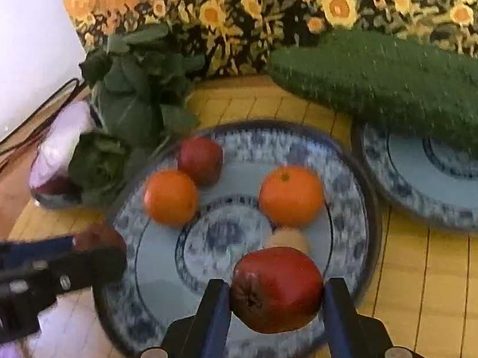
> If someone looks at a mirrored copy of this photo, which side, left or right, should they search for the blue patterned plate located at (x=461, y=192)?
Left
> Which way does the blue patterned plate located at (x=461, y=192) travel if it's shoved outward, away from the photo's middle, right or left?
Right
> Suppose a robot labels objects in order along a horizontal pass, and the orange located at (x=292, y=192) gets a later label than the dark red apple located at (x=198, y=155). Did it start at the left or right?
Left
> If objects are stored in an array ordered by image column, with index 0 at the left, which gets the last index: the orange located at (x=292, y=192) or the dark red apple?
The orange
